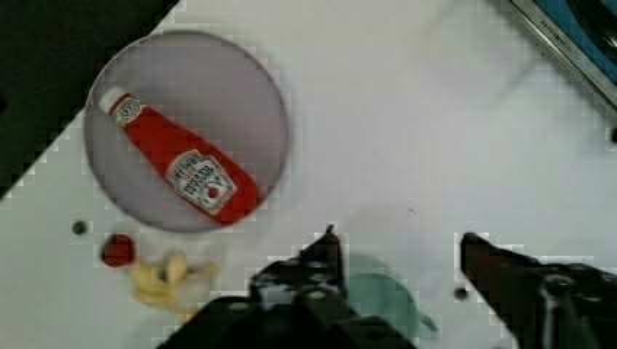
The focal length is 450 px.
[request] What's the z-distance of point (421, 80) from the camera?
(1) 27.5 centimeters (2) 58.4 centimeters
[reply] 2
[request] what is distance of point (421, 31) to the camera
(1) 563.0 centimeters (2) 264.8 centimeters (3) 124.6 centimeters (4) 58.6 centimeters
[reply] 4
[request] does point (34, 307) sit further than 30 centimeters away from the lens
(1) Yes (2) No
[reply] 1
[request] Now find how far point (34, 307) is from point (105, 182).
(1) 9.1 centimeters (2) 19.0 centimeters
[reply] 2
